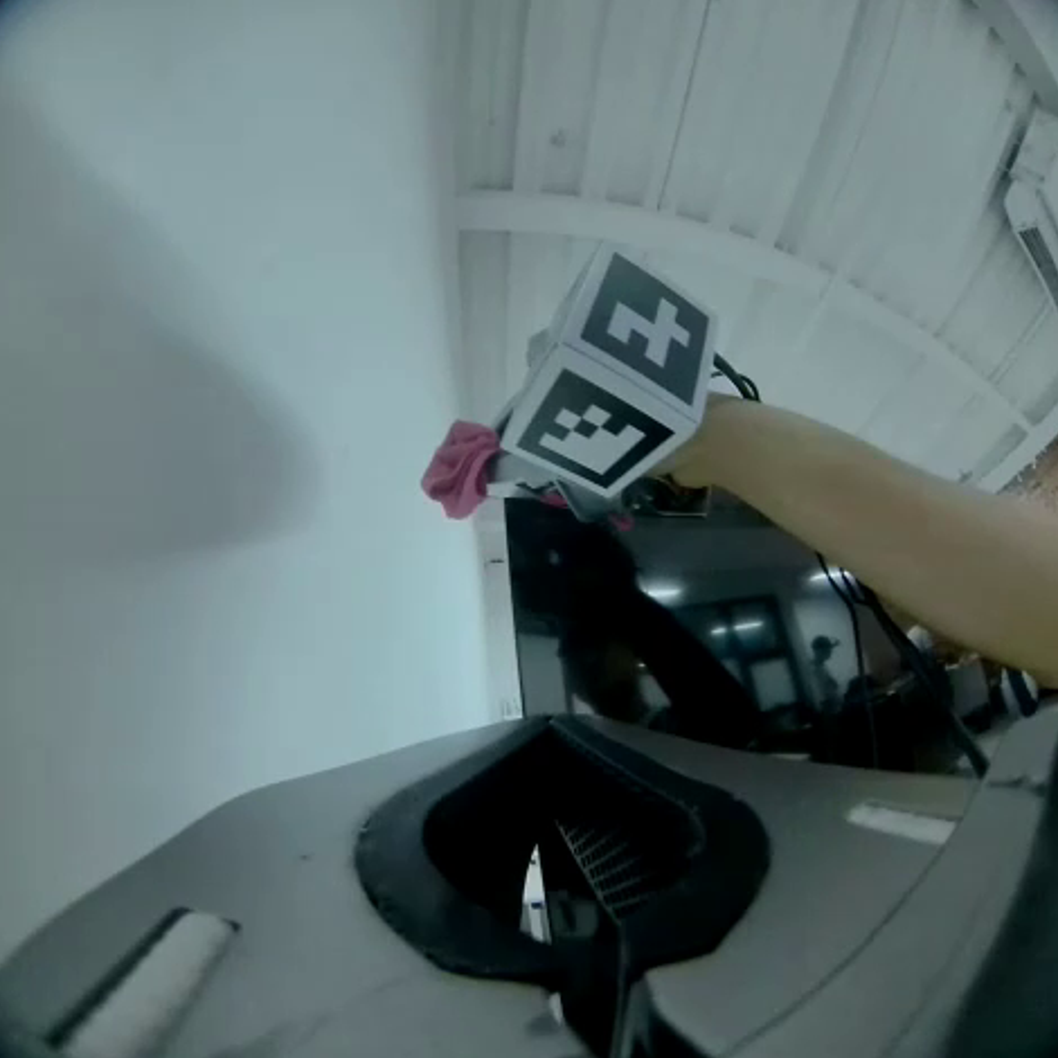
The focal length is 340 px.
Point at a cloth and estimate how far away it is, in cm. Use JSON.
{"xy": [453, 480], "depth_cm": 24.6}
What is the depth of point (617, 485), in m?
0.165
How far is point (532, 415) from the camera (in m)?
0.136
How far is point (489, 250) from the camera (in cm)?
101.3
